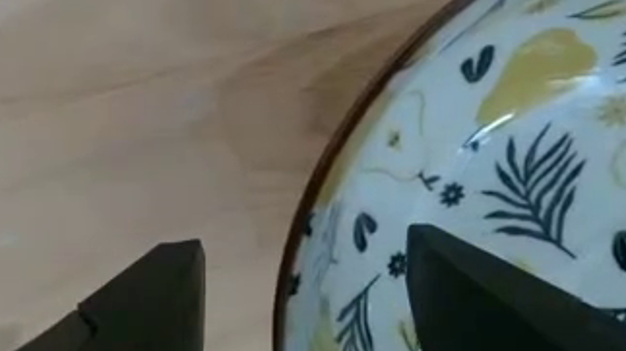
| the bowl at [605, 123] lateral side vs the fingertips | Right |
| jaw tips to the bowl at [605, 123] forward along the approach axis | 2.7 centimetres |
